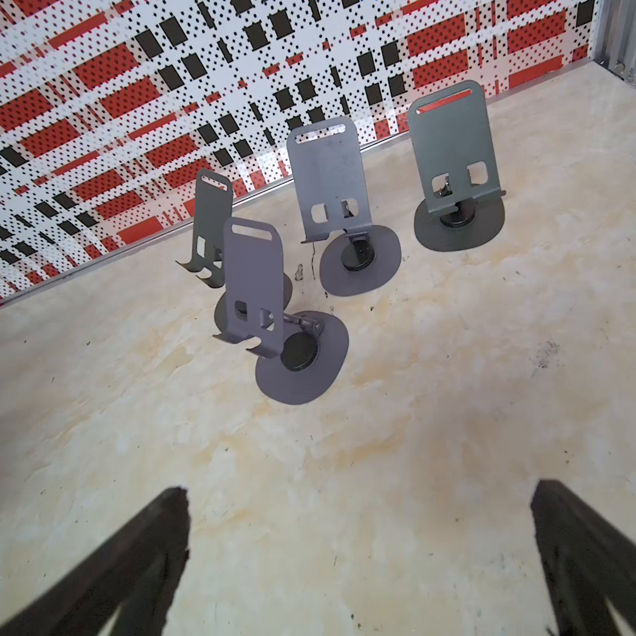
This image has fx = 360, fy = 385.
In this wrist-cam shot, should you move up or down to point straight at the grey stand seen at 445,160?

up

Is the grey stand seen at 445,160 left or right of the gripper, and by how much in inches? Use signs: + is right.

2.7

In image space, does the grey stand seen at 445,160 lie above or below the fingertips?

above

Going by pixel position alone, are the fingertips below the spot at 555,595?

no

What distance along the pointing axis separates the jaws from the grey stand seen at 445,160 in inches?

9.3

